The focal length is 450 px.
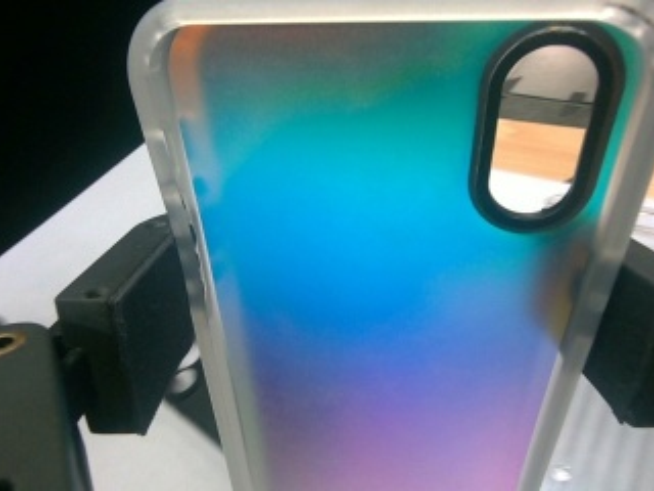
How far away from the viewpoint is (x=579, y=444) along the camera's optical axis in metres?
0.231

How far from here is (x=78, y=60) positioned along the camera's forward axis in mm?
1004

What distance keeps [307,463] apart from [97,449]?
27.4cm

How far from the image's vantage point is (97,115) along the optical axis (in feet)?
3.312

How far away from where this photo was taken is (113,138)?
37.66 inches

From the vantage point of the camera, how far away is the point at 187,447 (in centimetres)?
30.1

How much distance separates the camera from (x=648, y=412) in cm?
7.7

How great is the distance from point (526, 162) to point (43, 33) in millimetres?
1022

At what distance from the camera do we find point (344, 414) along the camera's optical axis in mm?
102

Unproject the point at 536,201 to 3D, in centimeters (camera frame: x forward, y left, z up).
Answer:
(35.4, -16.8, 3.5)

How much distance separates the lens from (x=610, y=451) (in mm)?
225

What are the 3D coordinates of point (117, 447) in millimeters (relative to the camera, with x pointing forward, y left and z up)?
(318, 149, -144)

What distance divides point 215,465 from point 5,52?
1000mm

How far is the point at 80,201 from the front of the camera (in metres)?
0.571

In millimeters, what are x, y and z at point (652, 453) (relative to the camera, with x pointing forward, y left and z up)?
(219, -164, -104)
